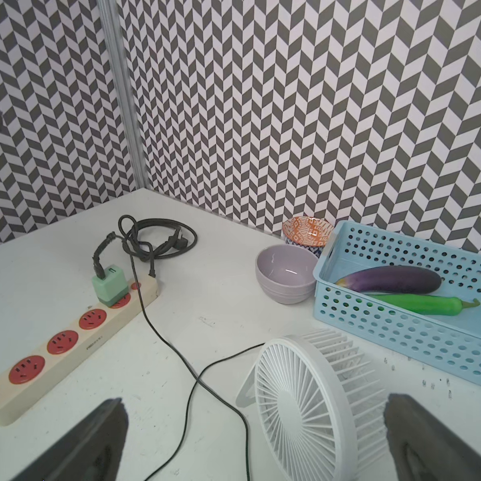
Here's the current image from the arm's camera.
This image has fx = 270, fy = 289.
| TCP approach distance the power strip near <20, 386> (mm) | 149 |
| TCP approach distance the green plug near <111, 287> (mm) | 279 |
| lateral gap from the fingertips to the green plug near <111, 287> (mm; use signs: + is right) | -191 |
| lateral correction for the power strip | left |
